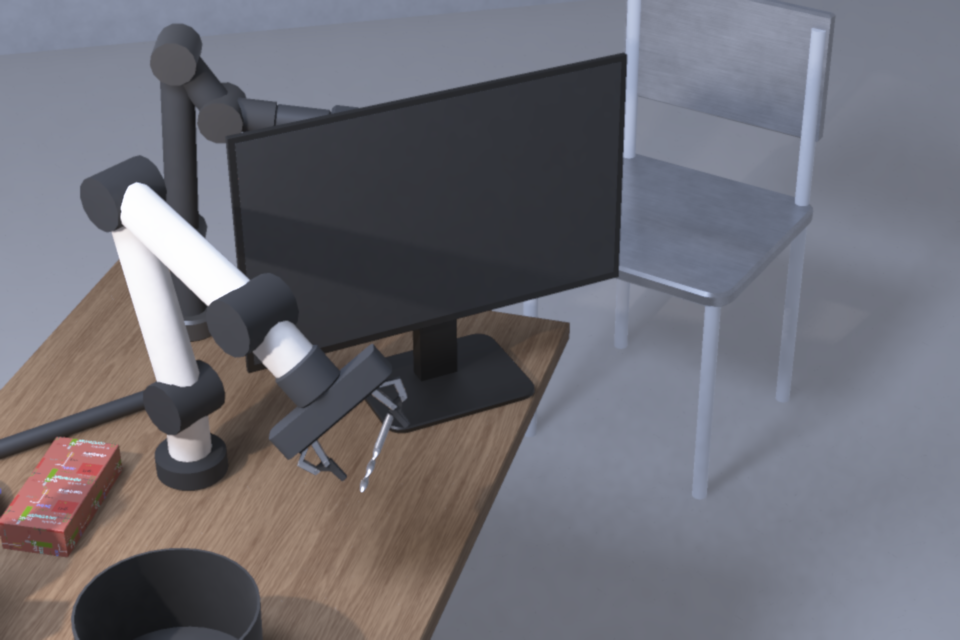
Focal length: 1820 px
Prompt: From the camera's point of view, is the box @ (60, 497) more than 1.5 m away? Yes or no?
Response: yes

Prompt: Need depth of the monitor @ (437, 221) from the camera. Report lengths in m. No need to be exact.
Response: 2.3 m

Prompt: What is the distance between the camera and the spot at pixel (849, 144) in m? No need to be exact.
Response: 4.7 m

Prompt: Looking at this photo, what's the depth of the spot at pixel (201, 587) in m? No need to be exact.
Response: 2.0 m

Prompt: Please tell me the depth of the spot at pixel (872, 465) as seen from the camera. Report lengths in m. No need to be exact.
Response: 3.6 m

Prompt: How far does the camera sit from the spot at pixel (197, 483) in m? No need to be exact.
Response: 2.3 m

Prompt: Depth to the spot at pixel (506, 356), please. Report lengths in m. No need to be exact.
Response: 2.5 m

